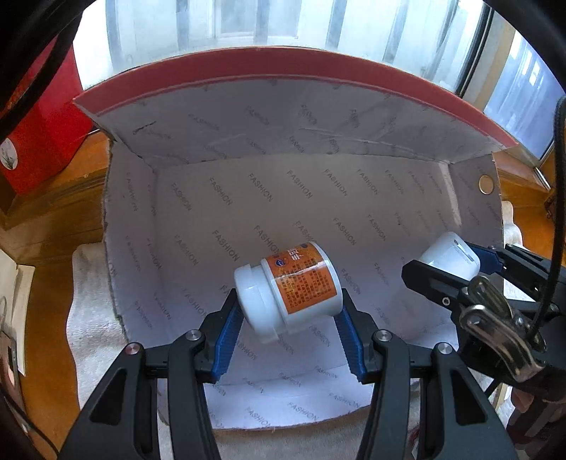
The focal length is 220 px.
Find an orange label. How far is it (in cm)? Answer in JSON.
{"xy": [301, 274], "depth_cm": 9.1}
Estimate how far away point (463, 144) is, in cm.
11.9
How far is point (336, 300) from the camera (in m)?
0.092
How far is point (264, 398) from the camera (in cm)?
11.5
